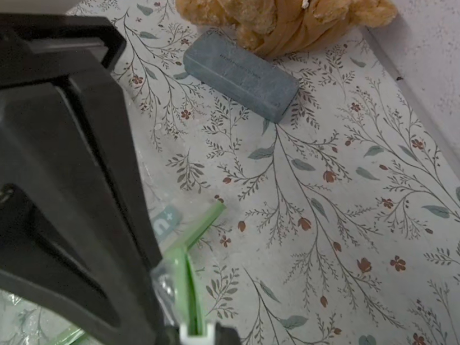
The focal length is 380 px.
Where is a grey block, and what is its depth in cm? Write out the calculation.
Location: (219, 63)
Edges: (191, 45), (290, 104)
Apparent size = √((290 - 191)² + (104 - 45)²) = 115 px
Physical size ≈ 16.2 cm
Distance from the camera = focal length · physical size / apparent size = 380 · 16.2 / 115 = 53.5 cm
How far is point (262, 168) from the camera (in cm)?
48.5
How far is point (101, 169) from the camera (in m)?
0.106
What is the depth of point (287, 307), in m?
0.393
